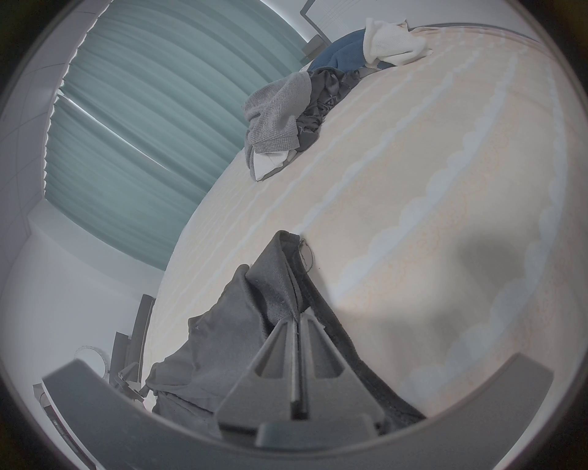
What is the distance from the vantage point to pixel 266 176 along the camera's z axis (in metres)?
0.298

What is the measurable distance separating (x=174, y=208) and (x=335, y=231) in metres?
1.973

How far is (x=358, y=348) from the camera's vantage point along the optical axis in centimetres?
7.7

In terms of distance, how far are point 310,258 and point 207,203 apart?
0.883 m

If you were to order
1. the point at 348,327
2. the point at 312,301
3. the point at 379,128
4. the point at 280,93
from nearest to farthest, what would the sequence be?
1. the point at 348,327
2. the point at 312,301
3. the point at 379,128
4. the point at 280,93

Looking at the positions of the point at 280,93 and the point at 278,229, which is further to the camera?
the point at 280,93

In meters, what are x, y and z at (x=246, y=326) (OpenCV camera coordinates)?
(-0.043, 0.083, 0.130)

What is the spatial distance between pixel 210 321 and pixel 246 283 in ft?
0.261

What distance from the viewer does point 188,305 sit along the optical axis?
0.302 metres

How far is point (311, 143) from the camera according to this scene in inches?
9.58

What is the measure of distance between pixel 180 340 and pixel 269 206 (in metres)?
0.348

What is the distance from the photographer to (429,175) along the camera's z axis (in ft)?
0.296

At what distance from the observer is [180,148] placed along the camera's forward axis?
45.61 inches

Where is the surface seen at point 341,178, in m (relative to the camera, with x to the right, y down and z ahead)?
(0.050, -0.059, 0.155)

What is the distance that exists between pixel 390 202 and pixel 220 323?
202 mm

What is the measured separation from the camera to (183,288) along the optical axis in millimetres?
396

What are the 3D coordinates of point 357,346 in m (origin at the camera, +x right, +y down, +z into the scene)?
(0.038, 0.066, 0.078)

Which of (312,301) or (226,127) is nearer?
(312,301)

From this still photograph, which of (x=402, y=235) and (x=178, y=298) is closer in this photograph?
(x=402, y=235)

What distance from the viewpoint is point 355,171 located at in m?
0.145

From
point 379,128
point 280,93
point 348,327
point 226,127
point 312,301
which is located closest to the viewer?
point 348,327

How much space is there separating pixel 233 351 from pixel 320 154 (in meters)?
0.260

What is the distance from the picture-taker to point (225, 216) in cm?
39.0
